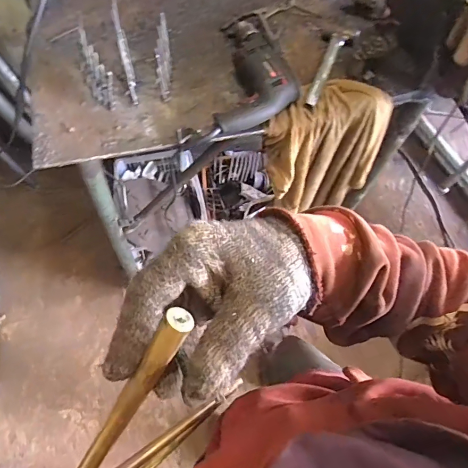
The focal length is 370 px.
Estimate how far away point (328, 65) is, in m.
0.732
